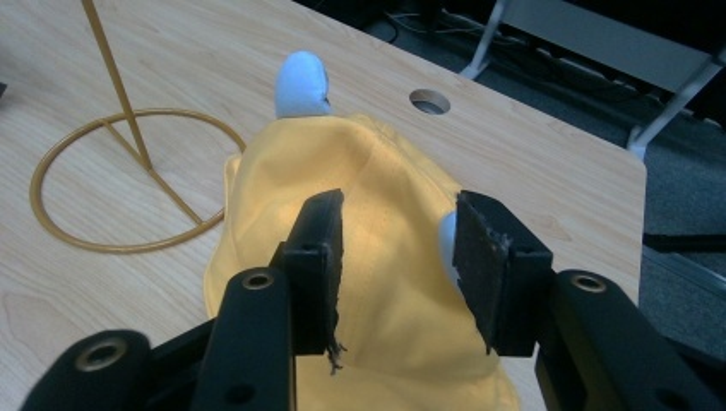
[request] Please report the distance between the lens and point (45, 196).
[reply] It's 27.8 centimetres away.
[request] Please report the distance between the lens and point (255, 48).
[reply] It's 45.4 centimetres away.
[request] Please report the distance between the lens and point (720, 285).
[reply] It's 113.3 centimetres away.
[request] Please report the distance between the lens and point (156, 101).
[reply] It's 36.4 centimetres away.
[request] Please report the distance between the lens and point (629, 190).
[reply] It's 39.7 centimetres away.
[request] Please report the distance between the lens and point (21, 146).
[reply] It's 30.4 centimetres away.
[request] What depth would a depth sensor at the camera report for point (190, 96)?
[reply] I'd estimate 37.7 centimetres.
